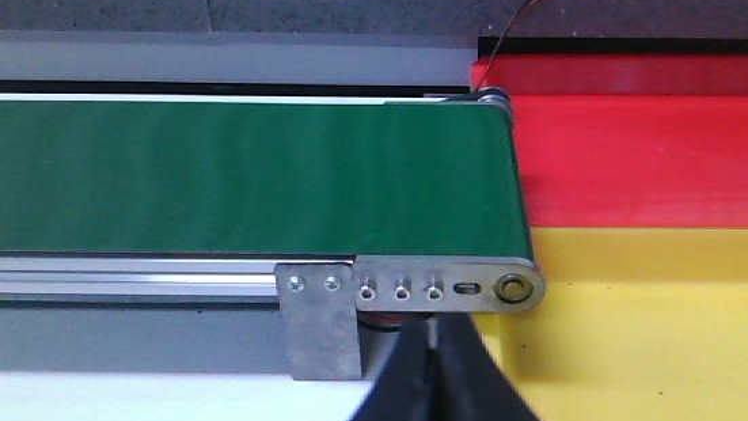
Is the red tray at pixel (631, 140) positioned less than 20 centimeters from the arm's fingertips? Answer in JSON.
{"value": false}
If we only count the gripper's forward direction, how far is the yellow tray at pixel (695, 359) from the fingertips, in centimeters? Answer in JSON.
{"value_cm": 17.8}
How far is the yellow tray at pixel (695, 359) laterally from where the fingertips are, in centimeters? Answer in JSON. Use signs: + is right.
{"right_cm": 12.4}
